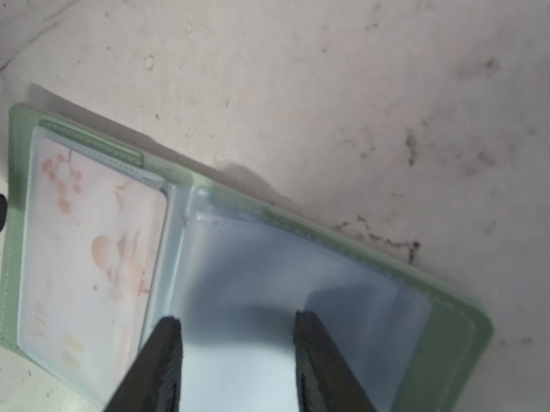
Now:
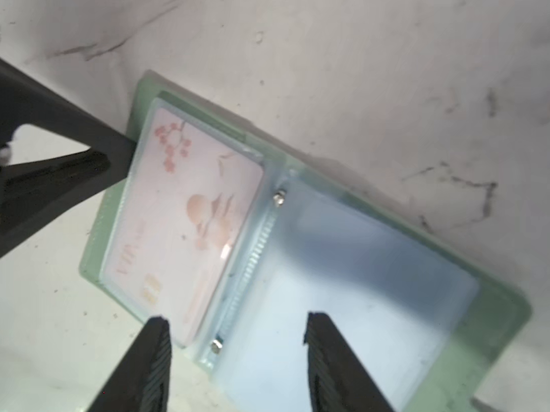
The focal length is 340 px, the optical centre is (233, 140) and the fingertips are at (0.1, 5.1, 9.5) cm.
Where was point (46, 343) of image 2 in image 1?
out of view
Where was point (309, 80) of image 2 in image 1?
[207, 111]
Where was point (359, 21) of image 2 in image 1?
[258, 44]
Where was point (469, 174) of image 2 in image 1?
[389, 231]
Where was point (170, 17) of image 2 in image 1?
[52, 37]
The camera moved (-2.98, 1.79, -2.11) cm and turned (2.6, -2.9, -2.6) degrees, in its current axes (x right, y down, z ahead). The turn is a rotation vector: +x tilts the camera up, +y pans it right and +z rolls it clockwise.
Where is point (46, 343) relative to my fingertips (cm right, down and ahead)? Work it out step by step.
In image 1: out of view, so can't triangulate
Depth ≈ 21.1 cm
Right of the camera ≈ -11.6 cm
Down from the camera ≈ 11.8 cm
From the fingertips = (right, down, depth) − fingertips = (-11.6, 11.8, 21.1) − (0.1, 5.1, 9.5) = (-11.7, 6.7, 11.6) cm
If I closed now, would that point be between the fingertips? no
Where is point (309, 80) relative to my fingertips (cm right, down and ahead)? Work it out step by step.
In image 1: (207, 111)
Lens distortion: small
Corrected for the turn = (207, 111) rotated by (-2.6, 2.9, 2.6) degrees = (225, 126)
Parallax in x = 225 − 309 = -84 px
Pixels from centre = 225 − 233 = -8 px
Depth = (focal length × move right − pixels from centre × move ahead) ÷ parallax = (340 × (-2.98) − (-8) × (-2.11)) ÷ (-84) = (-1013.2 − 16.88) ÷ (-84) = -1030.08 ÷ (-84) = 12.3 cm
Right of the camera ≈ 2.7 cm
Down from the camera ≈ -2.0 cm
From the fingertips = (right, down, depth) − fingertips = (2.7, -2.0, 12.3) − (0.1, 5.1, 9.5) = (2.6, -7.1, 2.8) cm
If I closed now, would that point be between the fingertips? no
